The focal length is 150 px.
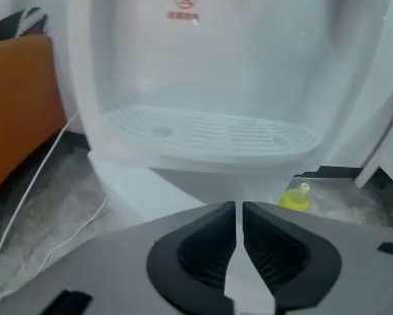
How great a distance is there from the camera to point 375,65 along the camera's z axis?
27.0cm

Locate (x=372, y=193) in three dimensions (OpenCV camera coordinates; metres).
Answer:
(1.037, 0.299, 0.572)

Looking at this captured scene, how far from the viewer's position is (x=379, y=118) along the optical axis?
40.2 centimetres

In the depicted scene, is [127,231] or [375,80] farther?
[375,80]

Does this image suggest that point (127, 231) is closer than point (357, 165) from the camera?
Yes

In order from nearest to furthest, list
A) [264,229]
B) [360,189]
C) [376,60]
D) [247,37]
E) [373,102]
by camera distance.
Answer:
[264,229] < [247,37] < [376,60] < [373,102] < [360,189]

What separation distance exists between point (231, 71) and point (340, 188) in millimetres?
940

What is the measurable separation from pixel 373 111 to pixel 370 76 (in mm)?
208

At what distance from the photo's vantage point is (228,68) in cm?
12.5

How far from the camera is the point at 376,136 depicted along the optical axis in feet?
1.543

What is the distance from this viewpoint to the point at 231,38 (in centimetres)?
10.7

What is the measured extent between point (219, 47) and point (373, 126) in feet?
3.004

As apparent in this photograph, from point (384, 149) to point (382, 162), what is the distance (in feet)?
0.259

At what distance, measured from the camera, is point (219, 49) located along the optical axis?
4.53 inches

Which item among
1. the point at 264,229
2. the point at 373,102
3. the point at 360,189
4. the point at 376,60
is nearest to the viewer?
the point at 264,229

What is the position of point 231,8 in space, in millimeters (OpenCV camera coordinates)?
(22, -122, 89)

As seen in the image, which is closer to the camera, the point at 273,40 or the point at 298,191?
the point at 273,40

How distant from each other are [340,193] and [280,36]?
90.6 cm

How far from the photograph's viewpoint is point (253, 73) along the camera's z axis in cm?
12.6

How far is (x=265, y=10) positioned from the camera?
84mm

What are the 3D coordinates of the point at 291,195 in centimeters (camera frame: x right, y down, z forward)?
(29.3, 13.2, 43.4)

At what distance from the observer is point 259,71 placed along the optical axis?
0.124 meters

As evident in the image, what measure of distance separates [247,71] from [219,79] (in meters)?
0.028
